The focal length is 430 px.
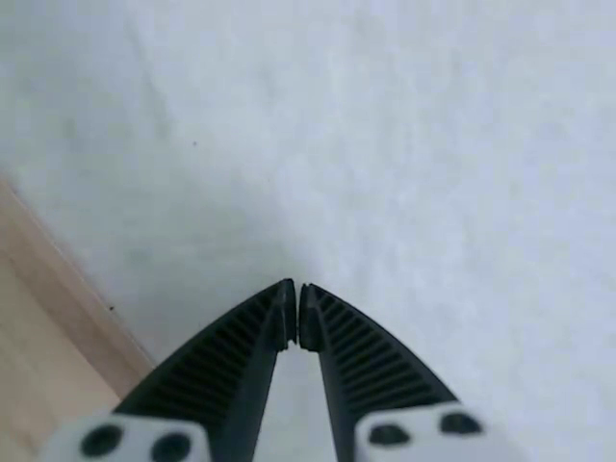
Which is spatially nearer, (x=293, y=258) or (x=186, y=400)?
(x=186, y=400)

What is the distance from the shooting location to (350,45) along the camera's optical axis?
102 mm

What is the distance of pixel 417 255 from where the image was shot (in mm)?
121

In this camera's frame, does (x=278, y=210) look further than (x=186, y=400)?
Yes

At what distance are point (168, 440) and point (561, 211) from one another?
0.105m

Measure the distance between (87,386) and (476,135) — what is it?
12.9 centimetres

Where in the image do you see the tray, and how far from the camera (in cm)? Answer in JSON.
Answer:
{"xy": [67, 308], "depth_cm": 12.1}

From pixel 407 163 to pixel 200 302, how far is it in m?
0.070

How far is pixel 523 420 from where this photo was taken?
13.6 cm

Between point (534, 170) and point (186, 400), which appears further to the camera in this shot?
point (534, 170)

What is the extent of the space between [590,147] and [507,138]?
0.070 ft

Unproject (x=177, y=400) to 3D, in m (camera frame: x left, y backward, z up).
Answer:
(0.027, -0.083, -0.032)

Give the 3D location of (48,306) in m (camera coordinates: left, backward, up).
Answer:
(0.075, -0.120, -0.021)

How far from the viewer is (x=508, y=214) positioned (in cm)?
11.7

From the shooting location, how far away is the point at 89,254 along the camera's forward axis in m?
0.122

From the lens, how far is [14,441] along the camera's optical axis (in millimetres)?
140

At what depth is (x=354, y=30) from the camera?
0.331 feet

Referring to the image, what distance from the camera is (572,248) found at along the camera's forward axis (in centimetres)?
11.7
